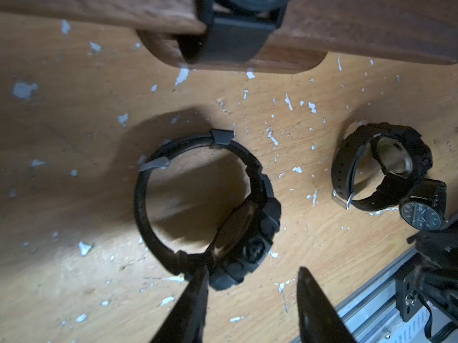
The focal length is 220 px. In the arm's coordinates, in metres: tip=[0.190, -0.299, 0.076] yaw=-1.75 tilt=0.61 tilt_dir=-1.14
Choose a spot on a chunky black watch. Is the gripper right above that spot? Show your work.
Chunky black watch: at (208, 212)
Spot straight below the gripper: (200, 219)
Error right in the picture ≈ 0.005 m
Error up in the picture ≈ 0.004 m
Picture right, in the arm's axes = (cos(yaw), sin(yaw)) = (cos(-1.75), sin(-1.75)) = (-0.178, -0.984)
Picture up, in the arm's axes = (-sin(yaw), cos(yaw)) = (0.984, -0.178)
Move = error right × picture right + error up × picture up = 0.005 × (-0.178, -0.984) + 0.004 × (0.984, -0.178) = (0.003, -0.006) m
Goal = tip + move = (0.190, -0.299) + (0.003, -0.006) = (0.193, -0.305) m
Length of the move = √(0.003² + (-0.006)²) = 0.007 m
Lined up (within 0.02 m)? 0.007 < 0.02, so yes
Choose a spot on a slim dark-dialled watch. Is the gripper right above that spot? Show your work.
Slim dark-dialled watch: at (422, 214)
Spot straight below the gripper: (200, 219)
Error right in the picture ≈ 0.246 m
Error up in the picture ≈ -0.035 m (measured in the arm's xy plane; from this camera angle, the point appears above the landing spot)
Picture right, in the arm's axes = (cos(yaw), sin(yaw)) = (cos(-1.75), sin(-1.75)) = (-0.178, -0.984)
Picture up, in the arm's axes = (-sin(yaw), cos(yaw)) = (0.984, -0.178)
Move = error right × picture right + error up × picture up = 0.246 × (-0.178, -0.984) + (-0.035) × (0.984, -0.178) = (-0.078, -0.236) m
Goal = tip + move = (0.190, -0.299) + (-0.078, -0.236) = (0.112, -0.535) m
Length of the move = √((-0.078)² + (-0.236)²) = 0.249 m
Lined up (within 0.02 m)? 0.249 ≥ 0.02, so no
